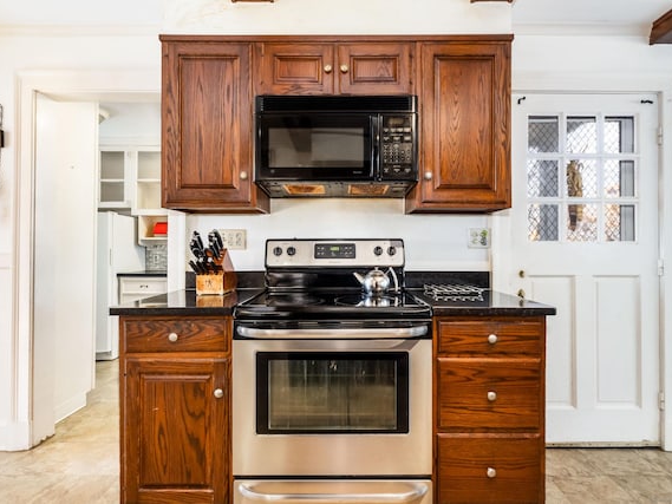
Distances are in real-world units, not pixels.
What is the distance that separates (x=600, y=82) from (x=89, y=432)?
3.61 m

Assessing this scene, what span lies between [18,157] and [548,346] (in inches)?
125

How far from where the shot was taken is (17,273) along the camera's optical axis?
250 cm

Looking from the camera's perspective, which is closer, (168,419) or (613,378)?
(168,419)

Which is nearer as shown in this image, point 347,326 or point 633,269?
point 347,326

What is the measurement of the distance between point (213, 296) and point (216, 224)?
510mm

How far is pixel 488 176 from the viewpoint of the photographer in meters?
2.06

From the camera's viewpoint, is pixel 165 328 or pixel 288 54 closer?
pixel 165 328

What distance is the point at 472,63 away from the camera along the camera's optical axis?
6.76 feet

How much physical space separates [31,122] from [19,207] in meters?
0.48

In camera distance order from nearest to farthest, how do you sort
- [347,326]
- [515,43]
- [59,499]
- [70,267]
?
[347,326] → [59,499] → [515,43] → [70,267]

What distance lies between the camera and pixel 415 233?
2.43 meters

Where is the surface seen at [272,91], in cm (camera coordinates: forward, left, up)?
(206, 29, 74)

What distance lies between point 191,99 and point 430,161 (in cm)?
113

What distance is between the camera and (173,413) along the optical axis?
1716mm

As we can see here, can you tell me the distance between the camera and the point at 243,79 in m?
2.06

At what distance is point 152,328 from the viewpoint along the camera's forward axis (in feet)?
5.63

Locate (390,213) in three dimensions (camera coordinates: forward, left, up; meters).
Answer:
(2.42, -0.29, 0.21)

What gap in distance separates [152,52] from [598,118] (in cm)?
254

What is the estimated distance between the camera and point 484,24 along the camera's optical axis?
2089 millimetres

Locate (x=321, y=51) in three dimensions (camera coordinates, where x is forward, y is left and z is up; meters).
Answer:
(2.06, 0.07, 0.92)

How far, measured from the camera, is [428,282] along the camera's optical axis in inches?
94.4

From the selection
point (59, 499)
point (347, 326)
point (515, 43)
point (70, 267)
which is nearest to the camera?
point (347, 326)
